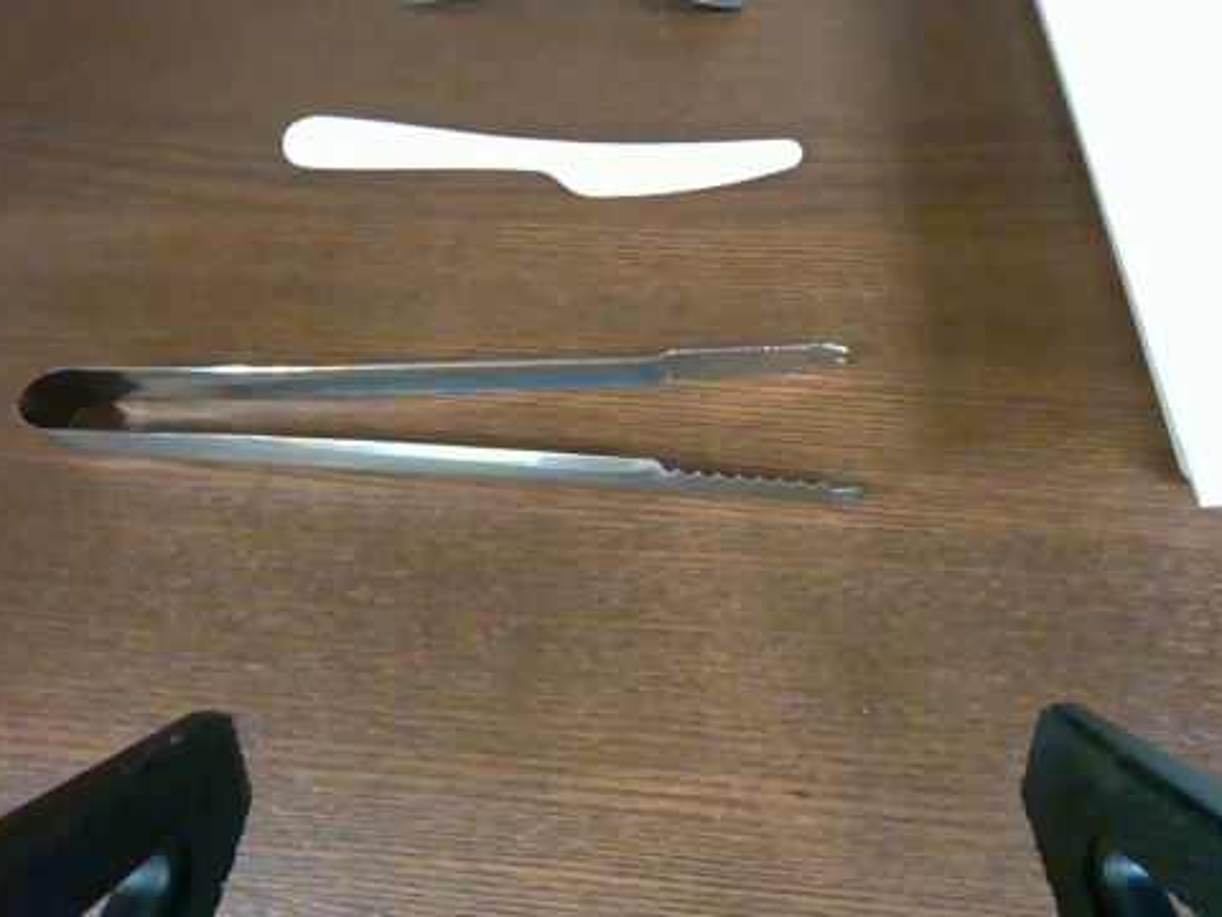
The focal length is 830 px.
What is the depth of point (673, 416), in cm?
22.4
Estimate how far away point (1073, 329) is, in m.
0.22
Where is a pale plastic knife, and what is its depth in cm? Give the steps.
Location: (602, 169)
Opposite edges: (283, 146), (771, 173)
Apparent size = sqrt((771 - 283)**2 + (173 - 146)**2) = 489 px
True size ~ 17.0 cm
Depth = focal length * true size / apparent size = 830 * 17.0 / 489 = 28.9 cm
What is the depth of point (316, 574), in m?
0.21
